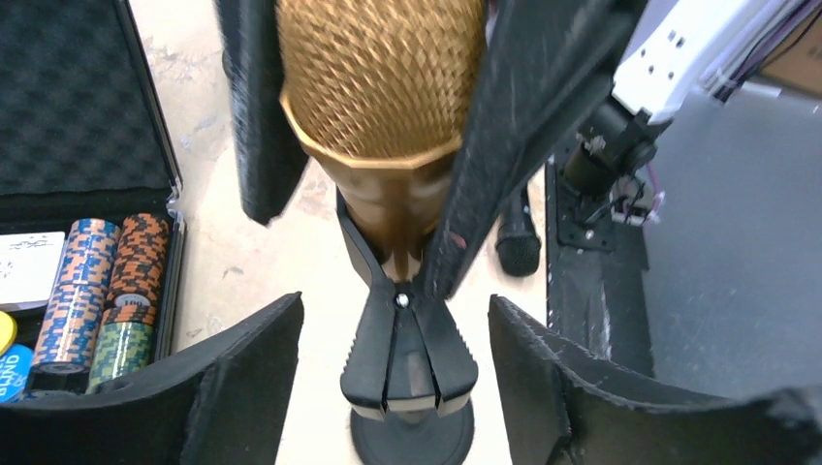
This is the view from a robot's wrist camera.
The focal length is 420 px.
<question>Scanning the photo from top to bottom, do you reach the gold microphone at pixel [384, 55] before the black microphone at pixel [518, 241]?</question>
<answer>yes</answer>
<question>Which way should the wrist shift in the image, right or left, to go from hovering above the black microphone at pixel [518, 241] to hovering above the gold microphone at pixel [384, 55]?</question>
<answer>left</answer>
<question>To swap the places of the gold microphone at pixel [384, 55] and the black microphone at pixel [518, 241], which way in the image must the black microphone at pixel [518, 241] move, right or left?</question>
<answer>left</answer>
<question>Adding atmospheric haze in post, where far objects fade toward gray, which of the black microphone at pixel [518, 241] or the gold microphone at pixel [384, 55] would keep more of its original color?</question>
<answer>the gold microphone</answer>
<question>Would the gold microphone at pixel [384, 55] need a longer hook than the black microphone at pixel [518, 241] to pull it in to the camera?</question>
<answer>no</answer>
